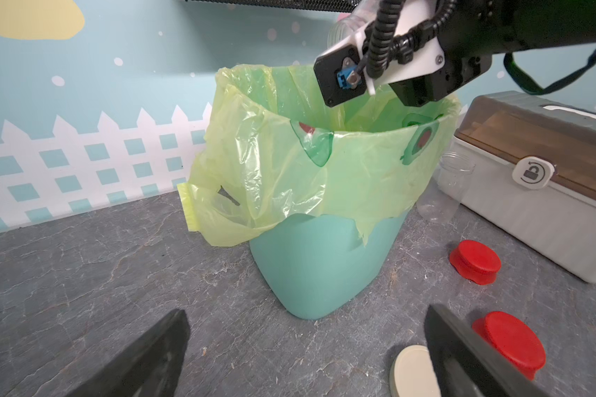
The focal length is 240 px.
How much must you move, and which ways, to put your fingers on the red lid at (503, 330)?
right: 25.2cm / down: 19.5cm / forward: 12.8cm

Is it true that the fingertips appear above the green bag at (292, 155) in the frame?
no

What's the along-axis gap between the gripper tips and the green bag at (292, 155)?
8.9cm

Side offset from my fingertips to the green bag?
left: 0.8cm

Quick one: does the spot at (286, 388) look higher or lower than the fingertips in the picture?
lower

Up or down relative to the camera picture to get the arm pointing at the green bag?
up

